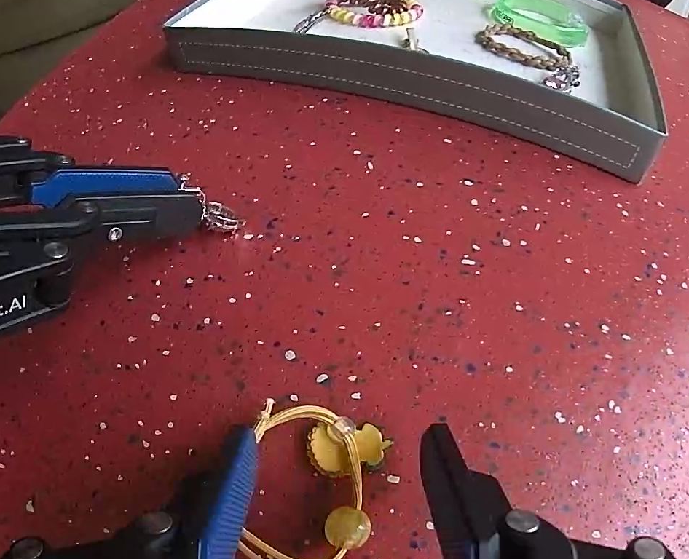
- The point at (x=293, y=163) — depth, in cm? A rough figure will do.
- 21 cm
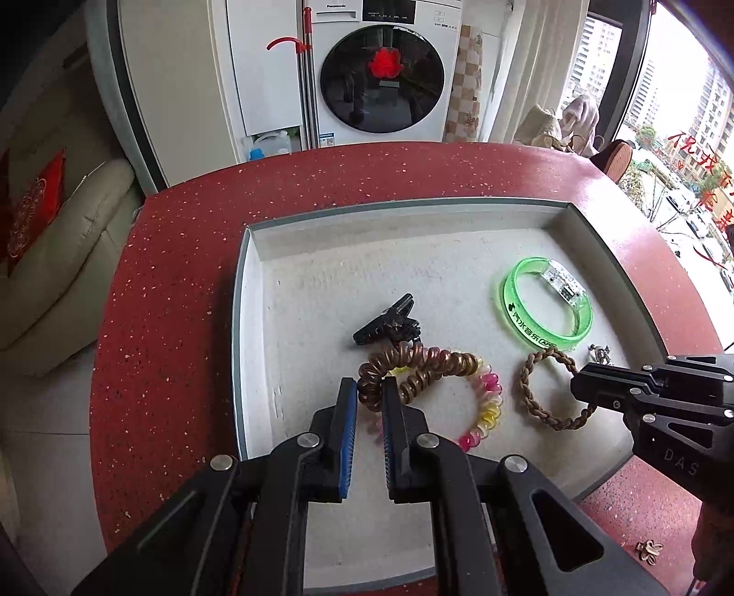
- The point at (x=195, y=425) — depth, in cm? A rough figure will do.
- 14 cm
